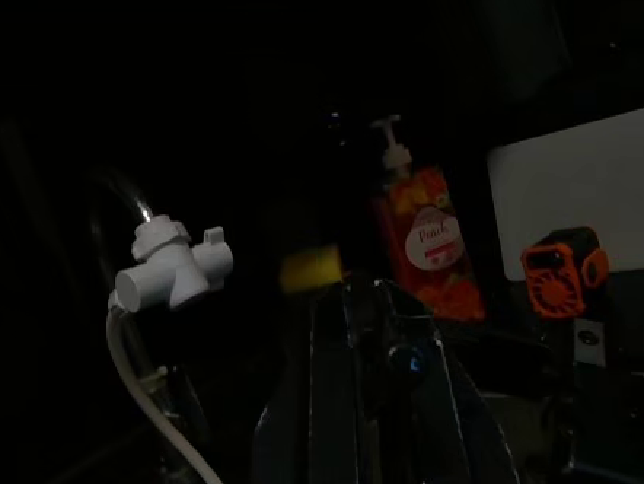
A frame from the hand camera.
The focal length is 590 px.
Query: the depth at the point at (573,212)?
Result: I'd estimate 0.787 m.
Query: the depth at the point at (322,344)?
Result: I'd estimate 0.087 m.
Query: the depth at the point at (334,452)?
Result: I'd estimate 0.069 m.
